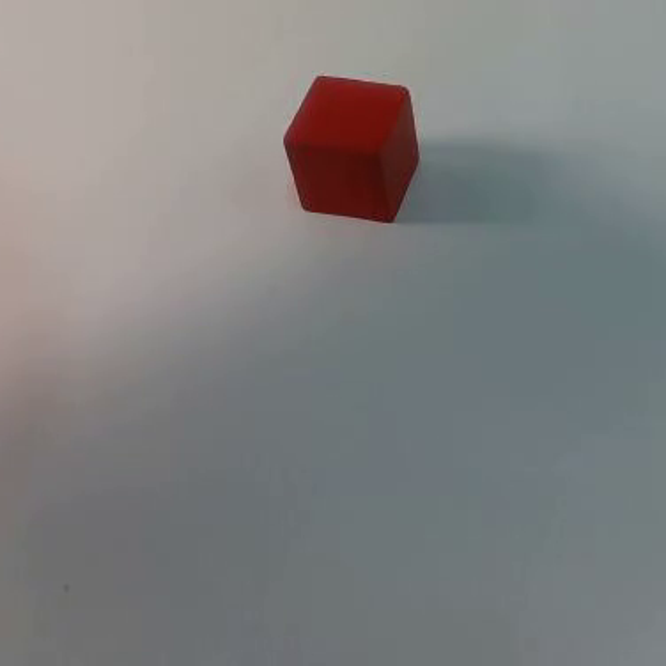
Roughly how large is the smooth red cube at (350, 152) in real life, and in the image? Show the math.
Real span: about 6.6 cm
Endpoints: (342, 215), (360, 82)
Span in pixels = sqrt((360 - 342)^2 + (215 - 82)^2) = 134 px
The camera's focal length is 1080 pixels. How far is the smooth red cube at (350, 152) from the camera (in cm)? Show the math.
Depth = focal length * real span / span in pixels = 1080 * 6.6 / 134 = 53.2 cm
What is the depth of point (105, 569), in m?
0.424
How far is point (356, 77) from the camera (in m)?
0.613
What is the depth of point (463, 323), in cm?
49.2
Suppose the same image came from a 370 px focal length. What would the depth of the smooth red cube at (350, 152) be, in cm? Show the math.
Depth = focal length * real span / span in pixels = 370 * 6.6 / 134 = 18.2 cm
